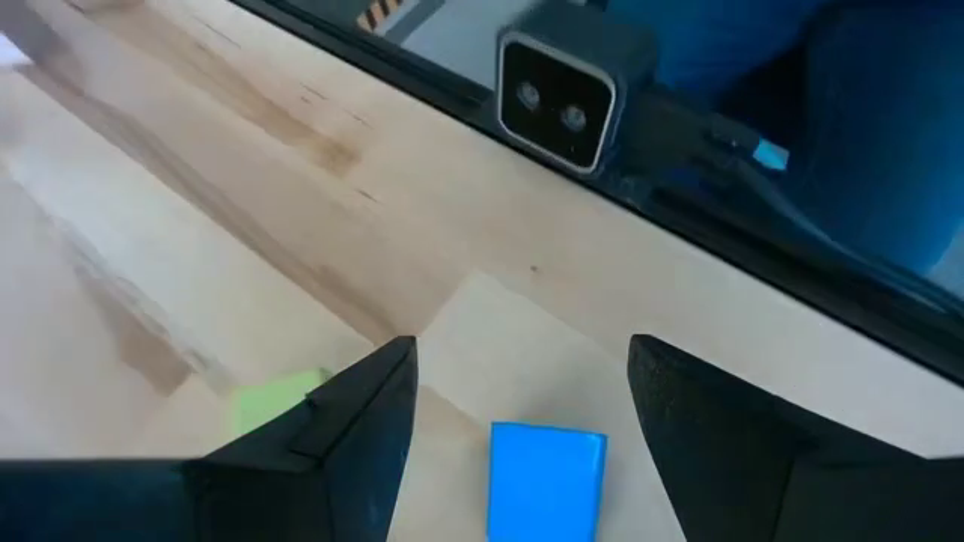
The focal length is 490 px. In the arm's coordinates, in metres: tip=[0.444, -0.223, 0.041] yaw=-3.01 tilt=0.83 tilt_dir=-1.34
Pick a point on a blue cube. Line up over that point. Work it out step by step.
Blue cube: at (549, 481)
Going straight down, the gripper lands at: (534, 409)
Gap right in the image ≈ 0.003 m
Gap up in the image ≈ -0.023 m
Image right, in the arm's axes = (cos(yaw), sin(yaw)) = (cos(-3.01), sin(-3.01)) = (-0.991, -0.131)
Image up, in the arm's axes = (-sin(yaw), cos(yaw)) = (0.131, -0.991)
Move = gap right · image right + gap up · image up = 0.003 · (-0.991, -0.131) + (-0.023) · (0.131, -0.991) = (-0.006, 0.022) m
New position = tip + move = (0.444, -0.223) + (-0.006, 0.022) = (0.438, -0.201) m
Length of the move = √((-0.006)² + 0.022²) = 0.023 m
Lined up to begin with (within 0.02 m)? 0.023 ≥ 0.02, so no
